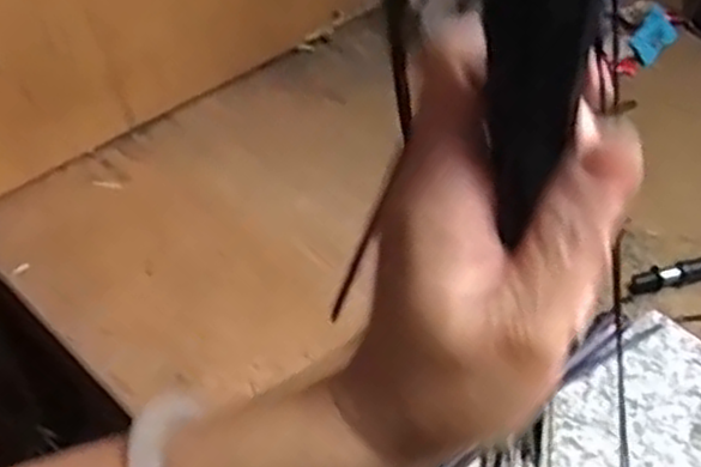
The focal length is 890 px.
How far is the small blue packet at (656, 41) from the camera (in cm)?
70.5
